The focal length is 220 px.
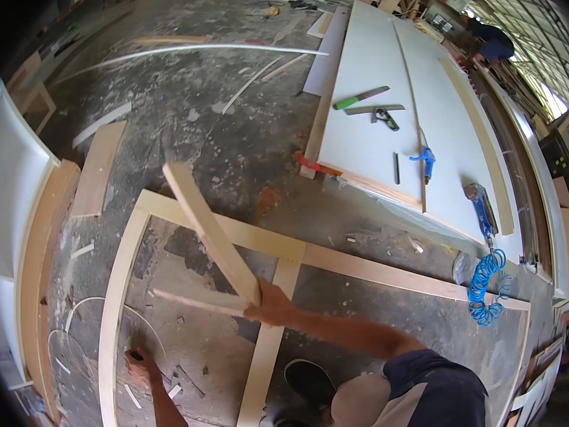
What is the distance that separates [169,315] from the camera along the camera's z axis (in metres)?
0.503

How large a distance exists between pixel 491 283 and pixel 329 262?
3.218 ft

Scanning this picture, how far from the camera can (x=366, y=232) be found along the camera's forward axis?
67.6cm

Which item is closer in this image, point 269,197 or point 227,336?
point 227,336

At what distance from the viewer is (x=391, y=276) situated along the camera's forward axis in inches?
24.90

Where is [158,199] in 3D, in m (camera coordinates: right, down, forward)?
(-0.372, -0.044, 0.571)

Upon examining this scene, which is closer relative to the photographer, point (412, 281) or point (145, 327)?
point (145, 327)

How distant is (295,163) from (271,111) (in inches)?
9.58

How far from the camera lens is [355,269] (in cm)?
62.6

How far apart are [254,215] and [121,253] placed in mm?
419

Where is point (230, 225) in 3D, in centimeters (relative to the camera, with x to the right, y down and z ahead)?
(-15.3, 3.4, 61.2)

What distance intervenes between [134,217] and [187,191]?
0.277m

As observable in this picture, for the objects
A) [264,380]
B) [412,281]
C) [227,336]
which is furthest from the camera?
[412,281]

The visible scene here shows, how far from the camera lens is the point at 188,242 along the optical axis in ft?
1.907

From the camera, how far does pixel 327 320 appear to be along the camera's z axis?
37.5cm

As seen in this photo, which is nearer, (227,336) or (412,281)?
(227,336)

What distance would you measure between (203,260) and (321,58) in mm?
1069

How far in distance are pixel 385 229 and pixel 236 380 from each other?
2.186 ft

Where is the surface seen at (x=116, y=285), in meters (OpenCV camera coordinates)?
(-0.482, 0.191, 0.462)

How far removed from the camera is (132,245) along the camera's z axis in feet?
1.665

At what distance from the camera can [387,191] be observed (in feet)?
1.874

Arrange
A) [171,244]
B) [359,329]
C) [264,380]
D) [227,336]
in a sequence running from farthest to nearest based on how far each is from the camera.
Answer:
[171,244] → [227,336] → [264,380] → [359,329]

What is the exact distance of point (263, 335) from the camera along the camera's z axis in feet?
1.644
